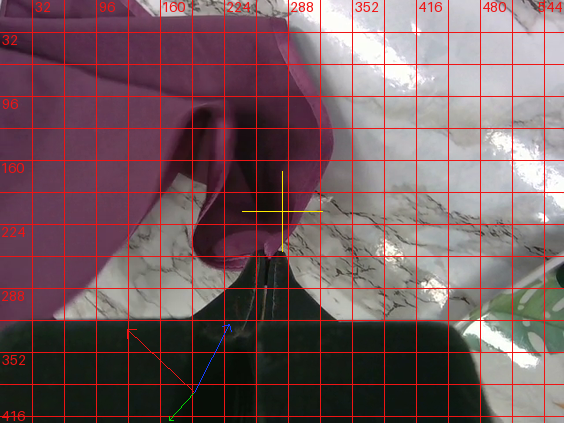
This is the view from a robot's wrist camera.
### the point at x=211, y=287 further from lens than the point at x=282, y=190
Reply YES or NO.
YES.

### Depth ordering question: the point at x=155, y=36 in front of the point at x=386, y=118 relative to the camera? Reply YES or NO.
NO.

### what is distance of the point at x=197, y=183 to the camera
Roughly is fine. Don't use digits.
Twenty-six centimetres.

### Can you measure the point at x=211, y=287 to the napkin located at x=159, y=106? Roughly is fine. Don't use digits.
Fifteen centimetres.

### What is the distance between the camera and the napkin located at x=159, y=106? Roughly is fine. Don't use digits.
Twenty-five centimetres.

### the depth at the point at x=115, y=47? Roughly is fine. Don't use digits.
Twenty-five centimetres.

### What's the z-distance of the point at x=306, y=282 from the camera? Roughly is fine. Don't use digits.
Twenty-four centimetres.

